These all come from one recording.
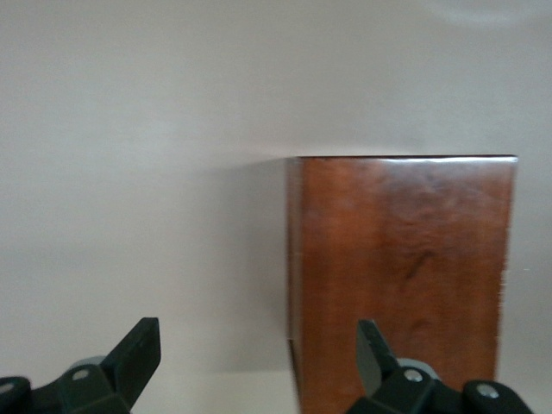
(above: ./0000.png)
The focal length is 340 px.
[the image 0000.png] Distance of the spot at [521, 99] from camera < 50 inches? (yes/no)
Yes.
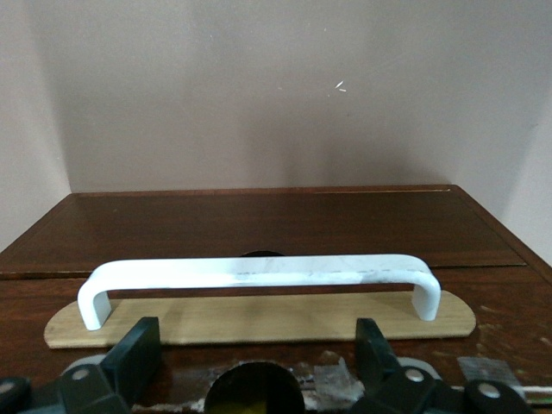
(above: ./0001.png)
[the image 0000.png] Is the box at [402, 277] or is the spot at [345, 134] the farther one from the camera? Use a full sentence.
Of the box at [402, 277] and the spot at [345, 134], the more remote from the camera is the spot at [345, 134].
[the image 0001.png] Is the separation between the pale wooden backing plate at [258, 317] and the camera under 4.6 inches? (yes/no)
No.
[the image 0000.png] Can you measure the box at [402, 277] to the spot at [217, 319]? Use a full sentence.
distance from the box at [402, 277] to the spot at [217, 319] is roughly 14.6 inches
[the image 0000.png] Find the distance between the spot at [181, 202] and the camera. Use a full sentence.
The depth at the spot at [181, 202] is 23.6 inches.
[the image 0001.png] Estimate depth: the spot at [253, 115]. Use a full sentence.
The depth at the spot at [253, 115] is 10.7 inches.
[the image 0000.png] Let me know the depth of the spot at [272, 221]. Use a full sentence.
Looking through the camera, the spot at [272, 221] is about 24.0 inches away.
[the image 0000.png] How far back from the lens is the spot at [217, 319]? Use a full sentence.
The camera is separated from the spot at [217, 319] by 24.9 inches.
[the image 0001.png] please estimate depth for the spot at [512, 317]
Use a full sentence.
The depth of the spot at [512, 317] is 6.7 inches.
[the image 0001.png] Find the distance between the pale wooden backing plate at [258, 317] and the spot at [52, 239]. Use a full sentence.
The straight-line distance between the pale wooden backing plate at [258, 317] and the spot at [52, 239] is 6.8 inches.
